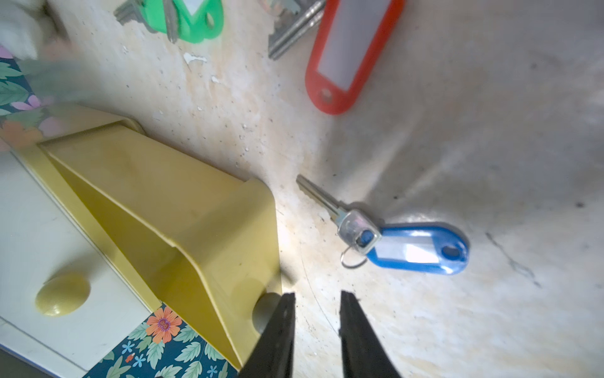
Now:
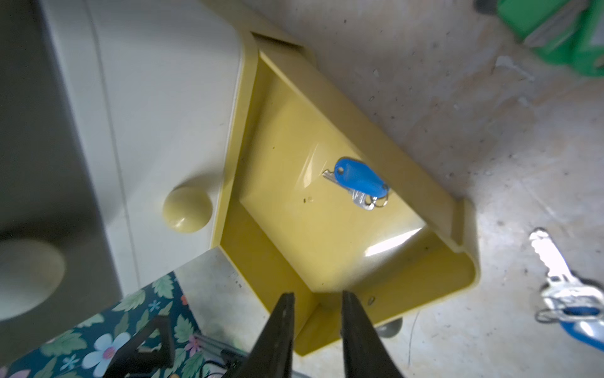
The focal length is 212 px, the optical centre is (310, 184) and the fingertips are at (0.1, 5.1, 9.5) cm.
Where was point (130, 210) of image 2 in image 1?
[6, 316]
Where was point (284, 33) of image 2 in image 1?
[113, 115]
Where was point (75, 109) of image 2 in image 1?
out of view
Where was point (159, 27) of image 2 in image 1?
out of view
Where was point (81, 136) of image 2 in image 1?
out of view
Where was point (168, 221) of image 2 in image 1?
[43, 312]
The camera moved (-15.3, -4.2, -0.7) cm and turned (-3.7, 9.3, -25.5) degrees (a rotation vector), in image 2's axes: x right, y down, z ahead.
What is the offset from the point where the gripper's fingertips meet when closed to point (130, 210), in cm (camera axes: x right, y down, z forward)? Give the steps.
In image 1: (6, 316)
Lens distortion: small
Without the rotation = (6, 316) rotated by (3.7, -9.3, 25.5) degrees = (-162, 144)
Parallax in x = -162 − 130 = -292 px
Pixels from centre = -162 − 310 = -472 px
Depth = (focal length × move right − pixels from centre × move ahead) / parallax = (212 × (-15.3) − (-472) × (-0.7)) / (-292) = (-3243.6 − 330.4) / (-292) = -3574 / (-292) = 12.2 cm
Right of the camera ≈ -10.5 cm
Down from the camera ≈ 1.4 cm
From the fingertips = (right, down, depth) − fingertips = (-10.5, 1.4, 12.2) − (0.1, 5.1, 9.5) = (-10.6, -3.7, 2.7) cm
Between the fingers? no
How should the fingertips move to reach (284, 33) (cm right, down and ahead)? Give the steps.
In image 1: (113, 115)
Lens distortion: small
Without the rotation = (113, 115) rotated by (3.7, -9.3, 25.5) degrees = (95, -19)
Parallax in x = 95 − 284 = -189 px
Pixels from centre = 95 − 310 = -215 px
Depth = (focal length × move right − pixels from centre × move ahead) / parallax = (212 × (-15.3) − (-215) × (-0.7)) / (-189) = (-3243.6 − 150.5) / (-189) = -3394.1 / (-189) = 18.0 cm
Right of the camera ≈ -2.2 cm
Down from the camera ≈ -12.0 cm
From the fingertips = (right, down, depth) − fingertips = (-2.2, -12.0, 18.0) − (0.1, 5.1, 9.5) = (-2.3, -17.1, 8.5) cm
Between the fingers? no
